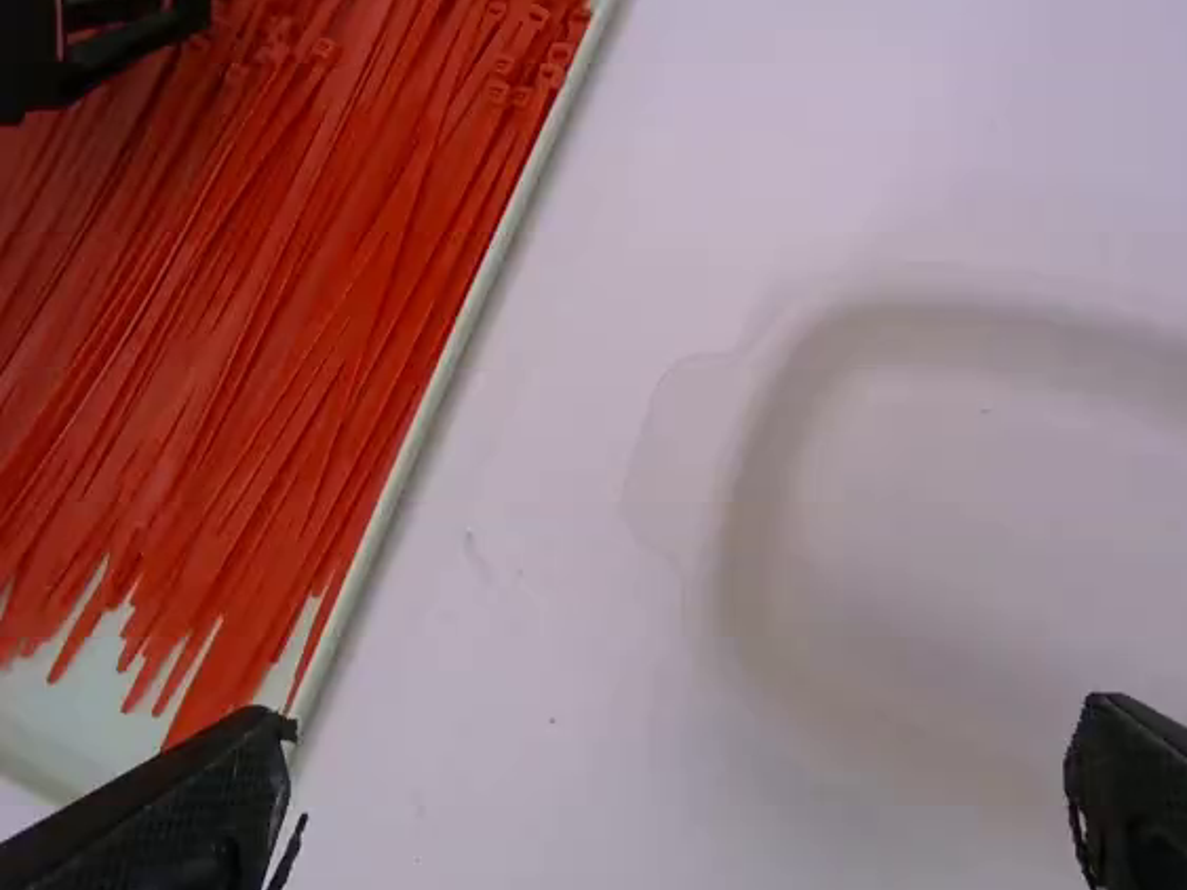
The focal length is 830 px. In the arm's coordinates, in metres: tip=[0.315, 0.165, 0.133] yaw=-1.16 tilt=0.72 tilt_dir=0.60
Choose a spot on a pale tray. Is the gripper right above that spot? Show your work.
Pale tray: pixel (376, 519)
Where the gripper would land: (775, 693)
Error right in the picture ≈ -0.132 m
Error up in the picture ≈ 0.057 m
Picture right, in the arm's axes = (cos(yaw), sin(yaw)) = (cos(-1.16), sin(-1.16)) = (0.399, -0.917)
Picture up, in the arm's axes = (-sin(yaw), cos(yaw)) = (0.917, 0.399)
Move = error right * picture right + error up * picture up = -0.132 * (0.399, -0.917) + 0.057 * (0.917, 0.399) = (0.000, 0.144) m
New position = tip + move = (0.315, 0.165) + (0.000, 0.144) = (0.315, 0.309) m
Length of the move = sqrt(0.000^2 + 0.144^2) = 0.144 m
Lined up (within 0.02 m)? 0.144 >= 0.02, so no
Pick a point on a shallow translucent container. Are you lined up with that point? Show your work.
Shallow translucent container: pixel (1013, 540)
Where the gripper would land: (775, 693)
Error right in the picture ≈ 0.074 m
Error up in the picture ≈ 0.044 m
Picture right, in the arm's axes = (cos(yaw), sin(yaw)) = (cos(-1.16), sin(-1.16)) = (0.399, -0.917)
Picture up, in the arm's axes = (-sin(yaw), cos(yaw)) = (0.917, 0.399)
Move = error right * picture right + error up * picture up = 0.074 * (0.399, -0.917) + 0.044 * (0.917, 0.399) = (0.070, -0.050) m
New position = tip + move = (0.315, 0.165) + (0.070, -0.050) = (0.385, 0.115) m
Length of the move = sqrt(0.070^2 + (-0.050)^2) = 0.086 m
Lined up (within 0.02 m)? 0.086 >= 0.02, so no
